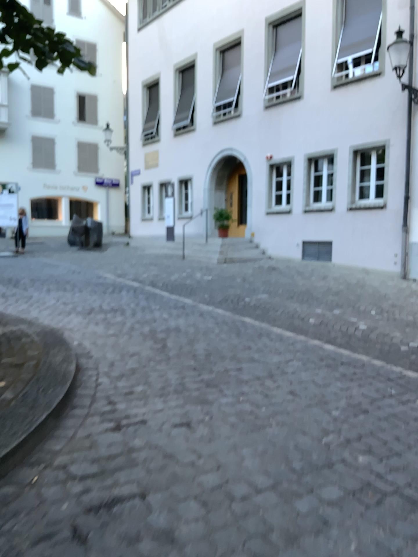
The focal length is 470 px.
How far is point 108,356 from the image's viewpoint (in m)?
4.26

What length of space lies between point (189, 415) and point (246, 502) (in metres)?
1.00

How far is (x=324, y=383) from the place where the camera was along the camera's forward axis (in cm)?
411

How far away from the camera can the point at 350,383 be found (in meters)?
4.19

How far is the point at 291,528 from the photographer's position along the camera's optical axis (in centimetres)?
201

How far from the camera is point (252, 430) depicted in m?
2.97

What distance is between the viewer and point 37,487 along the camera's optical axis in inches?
83.8

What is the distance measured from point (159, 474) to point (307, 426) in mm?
1190

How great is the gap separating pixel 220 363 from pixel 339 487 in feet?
6.84

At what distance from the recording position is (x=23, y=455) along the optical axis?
7.80ft

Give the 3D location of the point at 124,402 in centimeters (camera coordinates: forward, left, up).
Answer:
(325, 58, -91)

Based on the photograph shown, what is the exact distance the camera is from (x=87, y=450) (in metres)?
2.50

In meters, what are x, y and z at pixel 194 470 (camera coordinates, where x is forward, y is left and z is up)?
(2.42, 0.07, -1.02)

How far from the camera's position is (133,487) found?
7.19 feet

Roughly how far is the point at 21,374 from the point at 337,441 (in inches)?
88.1

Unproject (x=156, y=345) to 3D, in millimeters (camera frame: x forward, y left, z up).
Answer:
(4777, 525, -752)
